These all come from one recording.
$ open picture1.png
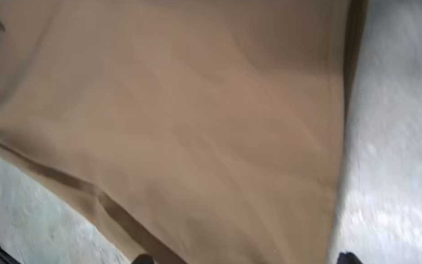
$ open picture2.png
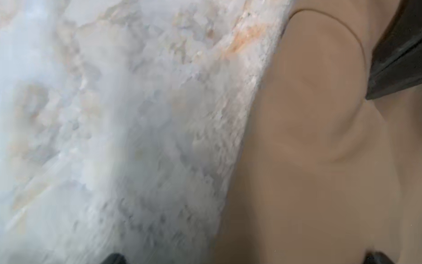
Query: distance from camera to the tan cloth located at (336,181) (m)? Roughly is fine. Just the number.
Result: 0.11
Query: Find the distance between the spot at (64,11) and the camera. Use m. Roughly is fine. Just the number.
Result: 0.10
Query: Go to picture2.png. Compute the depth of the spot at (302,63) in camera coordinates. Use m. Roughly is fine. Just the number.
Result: 0.12
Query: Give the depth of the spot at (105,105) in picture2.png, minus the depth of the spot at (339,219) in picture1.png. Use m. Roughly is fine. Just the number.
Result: -0.07
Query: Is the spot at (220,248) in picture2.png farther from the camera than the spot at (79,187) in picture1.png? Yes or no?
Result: No
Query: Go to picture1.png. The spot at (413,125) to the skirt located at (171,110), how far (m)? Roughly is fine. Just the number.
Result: 0.14
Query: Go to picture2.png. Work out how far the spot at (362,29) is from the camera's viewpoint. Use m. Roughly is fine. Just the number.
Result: 0.13
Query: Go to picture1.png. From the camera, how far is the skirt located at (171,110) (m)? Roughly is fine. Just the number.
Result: 0.21
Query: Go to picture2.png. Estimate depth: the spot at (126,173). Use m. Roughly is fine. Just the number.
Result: 0.11
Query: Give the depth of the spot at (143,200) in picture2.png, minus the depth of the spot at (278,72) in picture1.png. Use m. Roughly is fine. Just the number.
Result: -0.05
